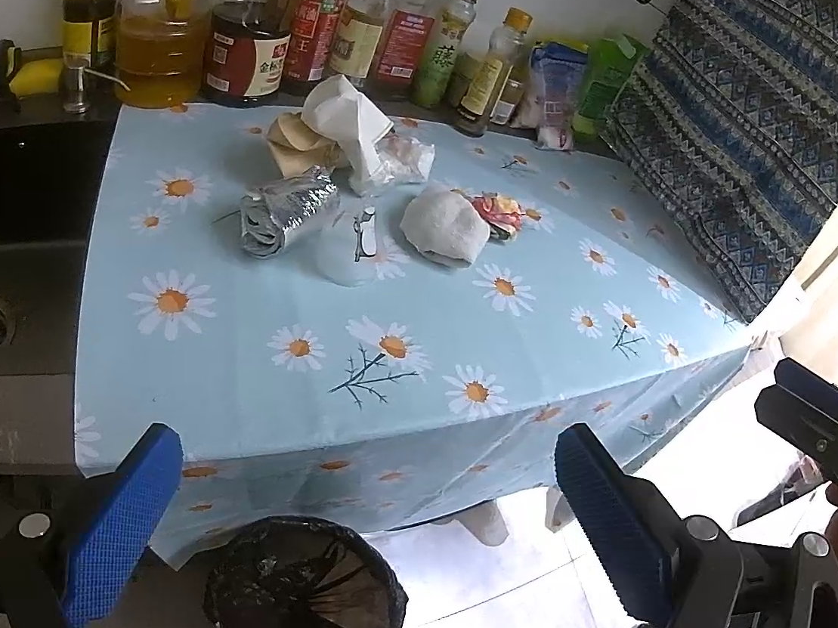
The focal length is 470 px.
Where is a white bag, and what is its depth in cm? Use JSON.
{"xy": [446, 230], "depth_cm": 42.1}
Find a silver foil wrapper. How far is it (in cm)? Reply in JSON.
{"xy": [287, 215], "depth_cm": 34.6}
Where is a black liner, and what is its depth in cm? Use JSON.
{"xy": [306, 601], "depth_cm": 61.3}
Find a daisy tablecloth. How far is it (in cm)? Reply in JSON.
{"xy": [295, 325], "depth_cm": 35.3}
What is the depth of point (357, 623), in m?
0.550
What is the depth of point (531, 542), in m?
1.176
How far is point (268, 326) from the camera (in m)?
0.345
